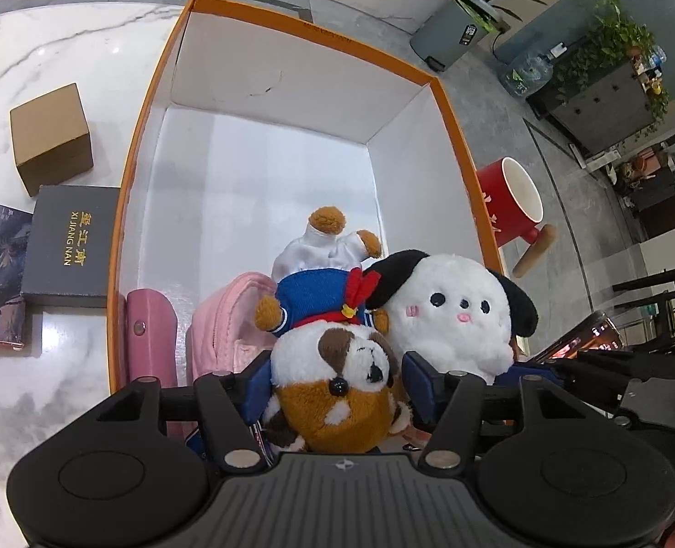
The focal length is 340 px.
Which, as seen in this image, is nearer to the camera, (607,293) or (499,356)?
(499,356)

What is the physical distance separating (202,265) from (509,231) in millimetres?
287

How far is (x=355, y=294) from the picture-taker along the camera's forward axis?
15.5cm

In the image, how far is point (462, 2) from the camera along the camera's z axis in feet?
3.603

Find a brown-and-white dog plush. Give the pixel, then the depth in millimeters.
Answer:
(334,375), 124 millimeters

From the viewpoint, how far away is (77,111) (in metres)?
0.163

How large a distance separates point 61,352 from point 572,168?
9.966ft

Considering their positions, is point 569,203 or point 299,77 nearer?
point 299,77

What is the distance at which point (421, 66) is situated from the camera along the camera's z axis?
4.422ft

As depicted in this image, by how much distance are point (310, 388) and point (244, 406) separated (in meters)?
0.032

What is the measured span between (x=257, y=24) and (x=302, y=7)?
1272 mm

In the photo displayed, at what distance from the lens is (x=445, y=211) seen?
0.254 m

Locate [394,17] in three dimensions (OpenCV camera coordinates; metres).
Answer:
(0.271, -1.256, 1.312)

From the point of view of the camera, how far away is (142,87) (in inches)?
9.37

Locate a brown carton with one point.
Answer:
(50,137)

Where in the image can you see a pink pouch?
(224, 325)

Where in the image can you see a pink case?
[153,334]

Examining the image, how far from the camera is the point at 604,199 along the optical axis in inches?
103.68

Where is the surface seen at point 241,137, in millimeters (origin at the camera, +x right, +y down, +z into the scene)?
(-82, -117, 269)

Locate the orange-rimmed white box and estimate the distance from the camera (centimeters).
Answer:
(457,123), 24.1 centimeters

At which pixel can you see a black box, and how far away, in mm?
[73,242], 157 mm

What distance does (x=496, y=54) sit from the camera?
182.2 cm
